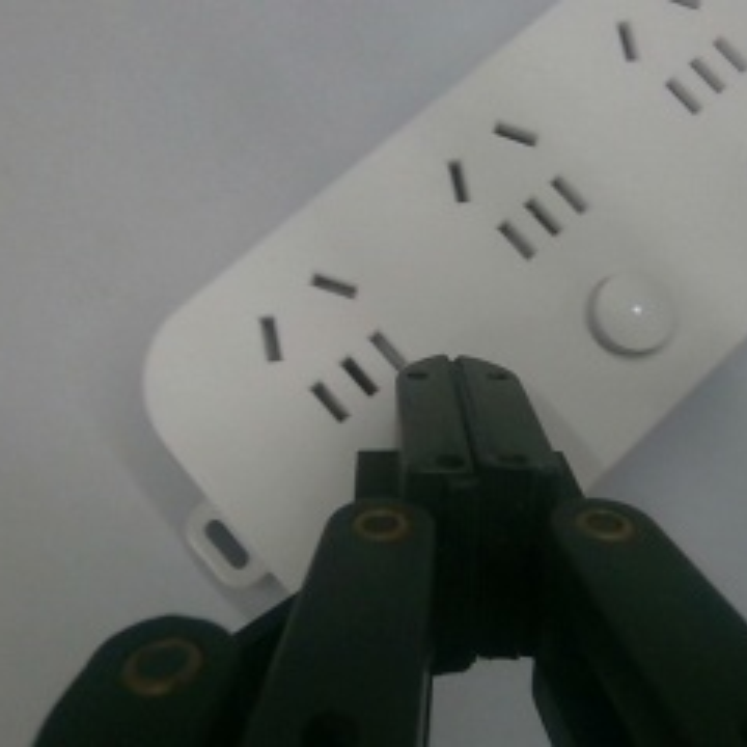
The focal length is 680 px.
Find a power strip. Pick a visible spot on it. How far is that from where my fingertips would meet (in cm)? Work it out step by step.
Where the fingertips would meet: pixel (429, 412), depth ~ 11.2 cm
Power strip: pixel (589, 219), depth ~ 11.7 cm
Forward = object depth - fingertip depth = 11.7 - 11.2 = 0.5 cm
Right of the fingertips ~ 2.8 cm
Down from the fingertips ~ -3.3 cm
Distance = sqrt(forward**2 + right**2 + down**2) = sqrt(0.5**2 + 2.8**2 + (-3.3)**2) = 4.4 cm
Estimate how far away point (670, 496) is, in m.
0.142
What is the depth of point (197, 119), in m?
0.148
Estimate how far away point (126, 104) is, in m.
0.147
